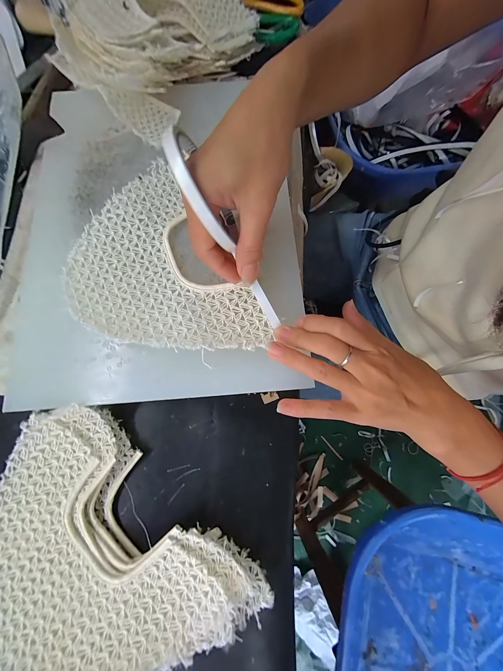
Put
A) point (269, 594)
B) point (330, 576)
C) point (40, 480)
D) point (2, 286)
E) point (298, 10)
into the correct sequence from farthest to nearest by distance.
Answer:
point (330, 576) → point (298, 10) → point (2, 286) → point (40, 480) → point (269, 594)

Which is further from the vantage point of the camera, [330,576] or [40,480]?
[330,576]

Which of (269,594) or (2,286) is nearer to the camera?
(269,594)

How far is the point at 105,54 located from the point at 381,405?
42.6 cm

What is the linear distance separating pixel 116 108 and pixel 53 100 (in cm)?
11.4

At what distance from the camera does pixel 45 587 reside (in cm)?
19.8

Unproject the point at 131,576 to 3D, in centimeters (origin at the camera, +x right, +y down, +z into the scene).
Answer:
(-9.6, 19.3, 19.5)

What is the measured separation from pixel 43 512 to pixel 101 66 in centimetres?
43.9

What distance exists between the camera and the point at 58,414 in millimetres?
199

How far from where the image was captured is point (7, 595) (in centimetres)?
19.5

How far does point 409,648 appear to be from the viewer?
39.8 centimetres

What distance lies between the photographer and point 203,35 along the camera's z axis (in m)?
0.32

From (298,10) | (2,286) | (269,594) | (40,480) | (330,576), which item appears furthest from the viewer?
(330,576)

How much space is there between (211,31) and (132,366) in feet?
1.47

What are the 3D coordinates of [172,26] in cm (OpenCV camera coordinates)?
(-10.1, -39.3, 31.1)

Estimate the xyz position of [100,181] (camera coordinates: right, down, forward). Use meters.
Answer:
(-0.159, -0.162, 0.256)

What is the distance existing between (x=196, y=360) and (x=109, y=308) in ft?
0.30

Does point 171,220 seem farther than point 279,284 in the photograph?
No

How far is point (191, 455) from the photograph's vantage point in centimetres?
23.3

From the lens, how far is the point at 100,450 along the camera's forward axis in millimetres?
220

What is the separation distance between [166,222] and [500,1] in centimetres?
31.1

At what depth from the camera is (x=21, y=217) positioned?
0.27 meters

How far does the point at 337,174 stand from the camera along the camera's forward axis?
1.202 feet
